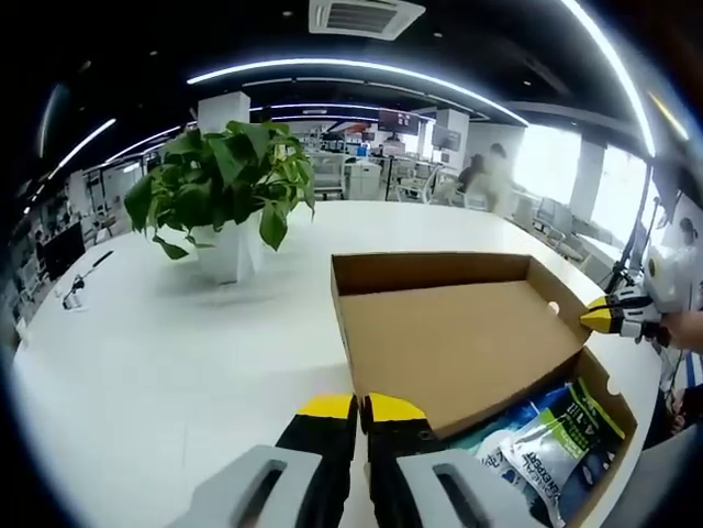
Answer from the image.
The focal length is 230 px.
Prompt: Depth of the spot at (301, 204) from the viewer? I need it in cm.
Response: I'd say 85 cm.

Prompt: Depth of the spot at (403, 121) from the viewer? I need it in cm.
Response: I'd say 251 cm.

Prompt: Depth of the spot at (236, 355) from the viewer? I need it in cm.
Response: I'd say 27 cm.

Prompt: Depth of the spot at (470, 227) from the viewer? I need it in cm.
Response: I'd say 80 cm.

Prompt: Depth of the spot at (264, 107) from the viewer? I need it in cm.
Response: I'd say 428 cm.

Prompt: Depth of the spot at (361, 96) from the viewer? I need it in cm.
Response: I'd say 434 cm.

